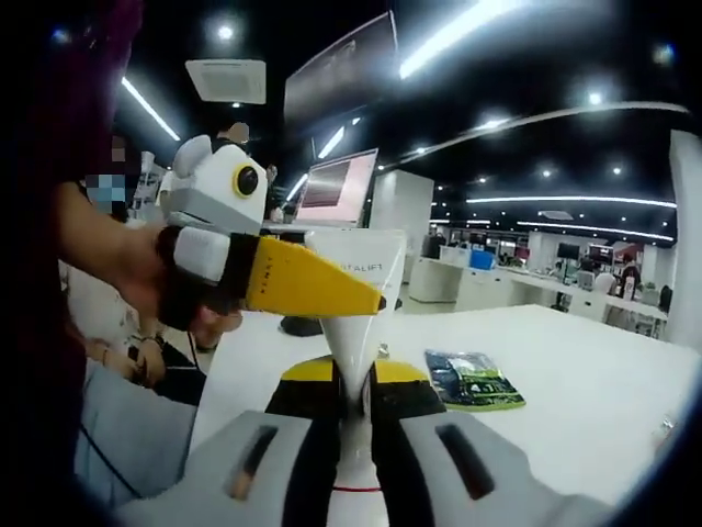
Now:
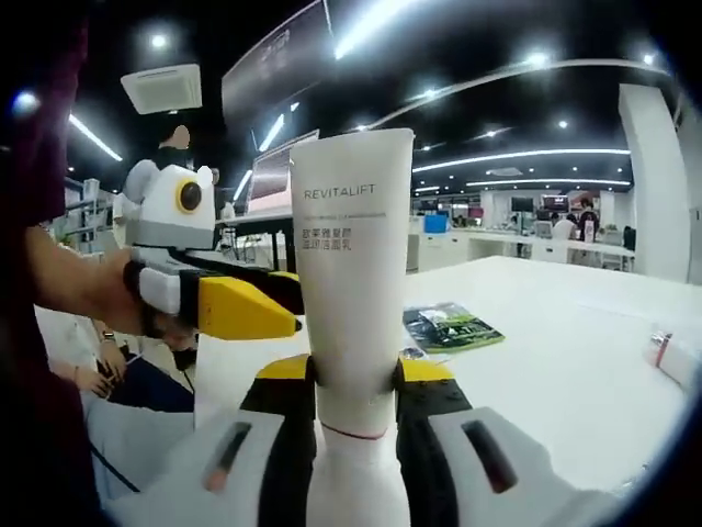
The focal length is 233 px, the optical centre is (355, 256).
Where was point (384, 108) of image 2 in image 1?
[444, 134]
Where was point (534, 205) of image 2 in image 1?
[580, 253]
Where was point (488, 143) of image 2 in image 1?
[543, 182]
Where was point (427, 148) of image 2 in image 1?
[482, 180]
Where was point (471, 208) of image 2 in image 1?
[518, 247]
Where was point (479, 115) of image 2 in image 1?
[536, 153]
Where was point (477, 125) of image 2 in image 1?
[533, 163]
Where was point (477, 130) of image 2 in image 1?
[533, 167]
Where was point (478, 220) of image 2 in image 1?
[523, 261]
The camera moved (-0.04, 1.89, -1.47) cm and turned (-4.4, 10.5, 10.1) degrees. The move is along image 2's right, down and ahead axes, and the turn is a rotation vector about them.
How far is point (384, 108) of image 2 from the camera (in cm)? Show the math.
Same point in image 1: (444, 134)
Lens distortion: too large to triangulate
Estimated depth ≈ 315.8 cm
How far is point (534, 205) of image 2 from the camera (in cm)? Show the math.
Same point in image 1: (580, 253)
Lens distortion: too large to triangulate
Estimated depth ≈ 404.9 cm
